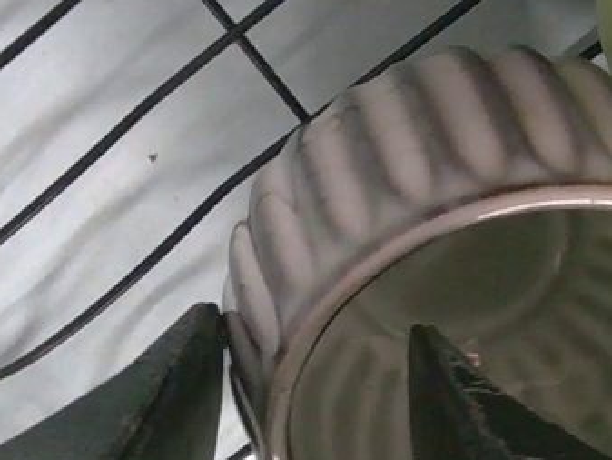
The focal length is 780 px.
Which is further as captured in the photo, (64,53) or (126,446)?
(64,53)

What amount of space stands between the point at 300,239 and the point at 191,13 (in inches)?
3.71

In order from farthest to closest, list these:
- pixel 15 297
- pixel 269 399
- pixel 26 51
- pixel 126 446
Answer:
pixel 15 297, pixel 26 51, pixel 269 399, pixel 126 446

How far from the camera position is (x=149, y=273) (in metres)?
0.215

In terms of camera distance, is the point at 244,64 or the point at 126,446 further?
the point at 244,64

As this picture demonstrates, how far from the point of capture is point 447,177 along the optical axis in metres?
0.107

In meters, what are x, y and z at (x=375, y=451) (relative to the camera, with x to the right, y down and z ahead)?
(0.013, 0.041, 0.142)

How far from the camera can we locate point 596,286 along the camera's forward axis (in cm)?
15.9

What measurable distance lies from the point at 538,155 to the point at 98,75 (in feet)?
0.404

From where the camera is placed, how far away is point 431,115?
0.380 ft

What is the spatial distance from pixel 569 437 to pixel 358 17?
5.05 inches

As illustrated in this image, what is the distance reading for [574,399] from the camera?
0.154 metres

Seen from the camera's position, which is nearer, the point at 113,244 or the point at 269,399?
the point at 269,399

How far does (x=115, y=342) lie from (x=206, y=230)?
0.044 metres

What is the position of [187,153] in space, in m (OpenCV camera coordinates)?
(-0.030, -0.019, 0.202)

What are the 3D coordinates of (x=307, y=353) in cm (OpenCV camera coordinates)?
(0.0, 1.8, 11.2)

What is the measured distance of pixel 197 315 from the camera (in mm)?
137

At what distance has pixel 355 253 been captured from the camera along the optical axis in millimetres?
107

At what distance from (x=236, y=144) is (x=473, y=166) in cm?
10.4

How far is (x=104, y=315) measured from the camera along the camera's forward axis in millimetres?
219

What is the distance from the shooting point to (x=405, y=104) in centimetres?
12.0

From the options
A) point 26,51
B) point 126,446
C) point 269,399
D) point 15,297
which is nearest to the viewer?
point 126,446

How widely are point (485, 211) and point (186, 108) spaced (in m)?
0.112
